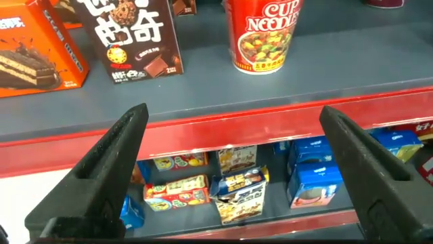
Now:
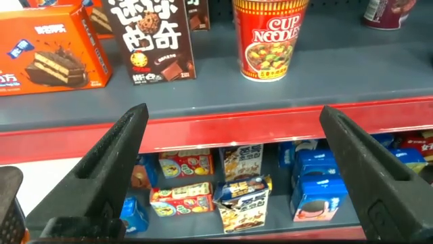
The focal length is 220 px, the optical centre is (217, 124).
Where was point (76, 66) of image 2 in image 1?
[44, 65]
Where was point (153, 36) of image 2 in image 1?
[130, 28]
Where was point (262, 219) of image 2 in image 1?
[260, 209]
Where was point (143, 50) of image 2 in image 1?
[121, 44]
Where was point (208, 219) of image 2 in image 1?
[205, 211]
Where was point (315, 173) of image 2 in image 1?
[312, 160]
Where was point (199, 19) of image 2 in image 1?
[183, 2]
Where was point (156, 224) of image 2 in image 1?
[152, 219]
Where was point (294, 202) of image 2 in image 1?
[291, 190]
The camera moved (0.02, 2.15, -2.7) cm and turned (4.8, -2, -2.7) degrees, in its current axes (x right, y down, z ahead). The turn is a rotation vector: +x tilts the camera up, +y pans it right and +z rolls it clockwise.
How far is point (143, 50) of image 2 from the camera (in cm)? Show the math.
In image 1: (121, 44)
Lens distortion: small
Corrected for the turn = (121, 44) rotated by (-4.8, 2, 2.7) degrees = (136, 61)
Shift in y = 61 - 50 = 11 px
Pixels from centre = 61 - 124 = -63 px
Depth = (focal length * move down - pixels from centre * move ahead) / shift = (220 * 2.15 - (-63) * (-2.7)) / 11 = (473 - 170.1) / 11 = 302.9 / 11 = 27.5 cm
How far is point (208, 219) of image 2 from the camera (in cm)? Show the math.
In image 1: (205, 211)
Lens distortion: small
Corrected for the turn = (205, 211) rotated by (-4.8, 2, 2.7) degrees = (208, 232)
Shift in y = 232 - 219 = 13 px
Pixels from centre = 232 - 124 = 108 px
Depth = (focal length * move down - pixels from centre * move ahead) / shift = (220 * 2.15 - 108 * (-2.7)) / 13 = (473 - (-291.6)) / 13 = 764.6 / 13 = 58.8 cm
